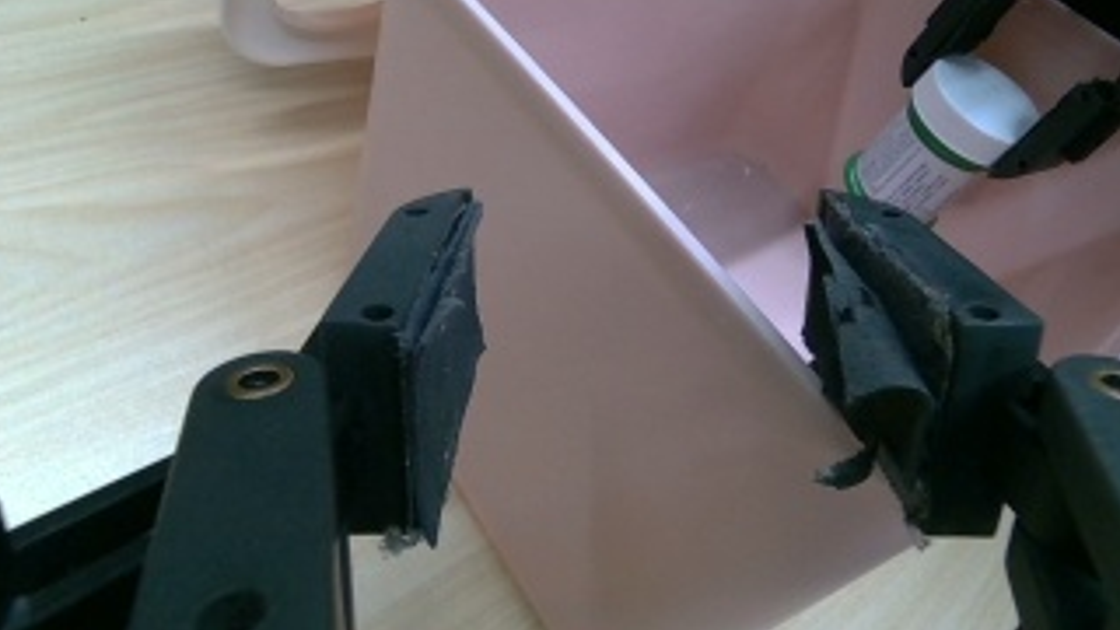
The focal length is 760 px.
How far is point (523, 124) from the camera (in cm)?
13.1
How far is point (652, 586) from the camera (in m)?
0.143
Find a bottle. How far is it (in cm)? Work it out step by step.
Location: (971, 113)
Opposite edges: (908, 113), (972, 178)
Span in pixels = sqrt((972 - 908)**2 + (178 - 113)**2) = 91 px
Real span ~ 2.9 cm
Depth = focal length * real span / span in pixels = 760 * 2.9 / 91 = 24.2 cm
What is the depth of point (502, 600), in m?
0.187
